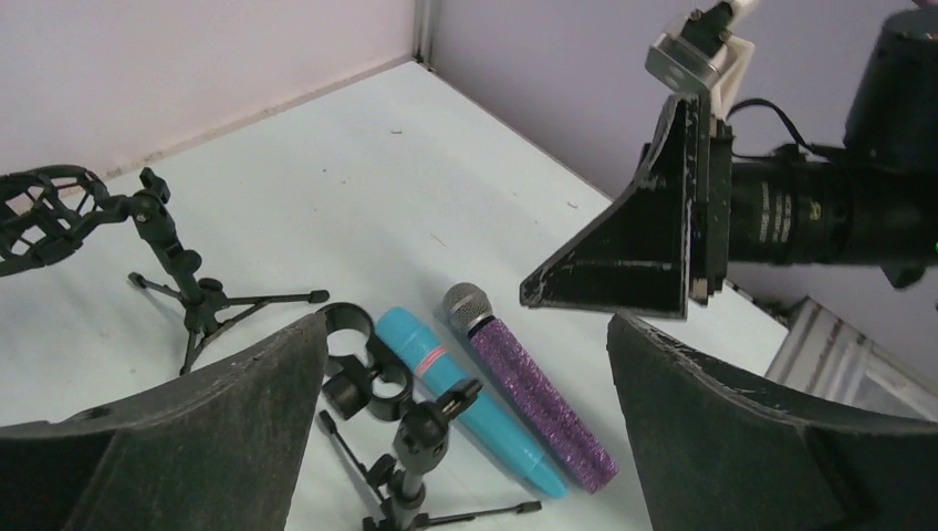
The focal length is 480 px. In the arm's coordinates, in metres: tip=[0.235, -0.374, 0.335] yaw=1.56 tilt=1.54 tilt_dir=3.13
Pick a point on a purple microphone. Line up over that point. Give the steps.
Purple microphone: at (539, 403)
Where the gripper would land: (445, 396)
Offset right in the picture ≈ 0.116 m
Offset up in the picture ≈ 0.103 m
Picture right, in the arm's axes = (cos(yaw), sin(yaw)) = (cos(1.56), sin(1.56)) = (0.011, 1.000)
Picture up, in the arm's axes = (-sin(yaw), cos(yaw)) = (-1.000, 0.011)
Move = offset right * picture right + offset up * picture up = 0.116 * (0.011, 1.000) + 0.103 * (-1.000, 0.011) = (-0.102, 0.117) m
Goal = tip + move = (0.235, -0.374) + (-0.102, 0.117) = (0.133, -0.257) m
Distance to move = sqrt((-0.102)^2 + 0.117^2) = 0.155 m
Lined up before moving (within 0.02 m)? 0.155 >= 0.02, so no
